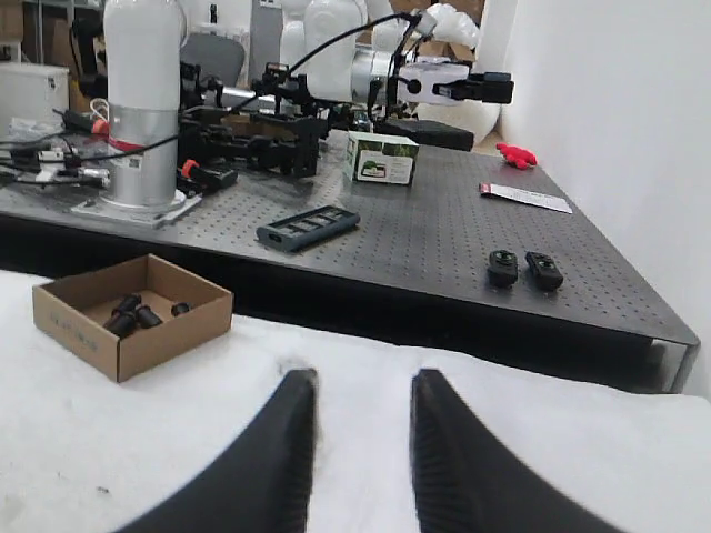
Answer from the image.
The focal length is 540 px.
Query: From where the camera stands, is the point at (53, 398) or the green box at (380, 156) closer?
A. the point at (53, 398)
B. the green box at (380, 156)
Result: A
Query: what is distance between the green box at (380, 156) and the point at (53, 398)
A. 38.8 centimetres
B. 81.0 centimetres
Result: B
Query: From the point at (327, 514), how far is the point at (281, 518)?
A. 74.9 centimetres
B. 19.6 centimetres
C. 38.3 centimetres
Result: C
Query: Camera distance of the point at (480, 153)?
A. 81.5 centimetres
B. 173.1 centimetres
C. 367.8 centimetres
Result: B
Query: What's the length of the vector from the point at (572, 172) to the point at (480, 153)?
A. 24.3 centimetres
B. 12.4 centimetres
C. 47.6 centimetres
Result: C
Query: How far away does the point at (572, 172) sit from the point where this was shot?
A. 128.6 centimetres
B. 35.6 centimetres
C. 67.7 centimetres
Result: A
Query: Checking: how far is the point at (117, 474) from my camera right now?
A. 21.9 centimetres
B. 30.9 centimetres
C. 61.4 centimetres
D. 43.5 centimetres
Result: D
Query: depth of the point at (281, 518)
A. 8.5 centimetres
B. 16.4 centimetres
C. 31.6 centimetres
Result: A
